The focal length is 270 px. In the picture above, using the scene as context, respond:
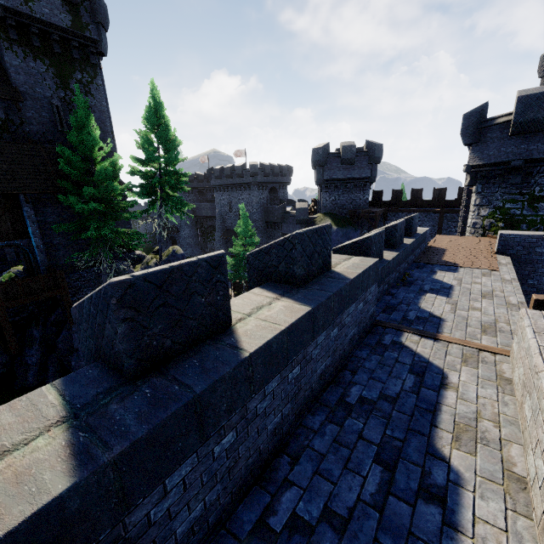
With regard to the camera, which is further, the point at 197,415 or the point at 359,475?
the point at 359,475

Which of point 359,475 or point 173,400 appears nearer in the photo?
point 173,400

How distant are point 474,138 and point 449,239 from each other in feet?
22.0

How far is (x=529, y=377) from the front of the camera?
3777mm

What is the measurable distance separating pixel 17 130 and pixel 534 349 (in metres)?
28.2

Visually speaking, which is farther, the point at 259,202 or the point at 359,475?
the point at 259,202

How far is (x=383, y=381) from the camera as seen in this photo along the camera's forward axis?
16.0 ft

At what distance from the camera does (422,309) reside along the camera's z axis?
7.59 m

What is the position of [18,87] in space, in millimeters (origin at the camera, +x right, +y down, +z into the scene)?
(-17315, -12617, 18562)

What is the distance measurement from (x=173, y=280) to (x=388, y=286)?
7.91m

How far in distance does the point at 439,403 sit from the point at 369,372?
1156mm

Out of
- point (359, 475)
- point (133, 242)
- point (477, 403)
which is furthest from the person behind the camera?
point (133, 242)

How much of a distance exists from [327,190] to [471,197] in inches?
510

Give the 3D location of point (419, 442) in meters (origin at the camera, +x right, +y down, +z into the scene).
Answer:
(1.99, 2.30, 3.68)

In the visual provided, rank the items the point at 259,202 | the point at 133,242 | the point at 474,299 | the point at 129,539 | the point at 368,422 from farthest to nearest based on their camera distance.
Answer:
the point at 259,202 → the point at 133,242 → the point at 474,299 → the point at 368,422 → the point at 129,539

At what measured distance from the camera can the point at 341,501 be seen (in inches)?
120

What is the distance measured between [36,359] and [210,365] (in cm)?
2105

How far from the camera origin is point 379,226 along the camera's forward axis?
3031 cm

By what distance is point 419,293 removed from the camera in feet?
28.8

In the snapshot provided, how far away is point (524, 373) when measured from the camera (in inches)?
162

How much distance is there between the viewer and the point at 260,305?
13.5ft

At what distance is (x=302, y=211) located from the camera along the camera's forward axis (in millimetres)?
29422

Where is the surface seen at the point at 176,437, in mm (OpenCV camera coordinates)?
(-786, 1358, 2234)
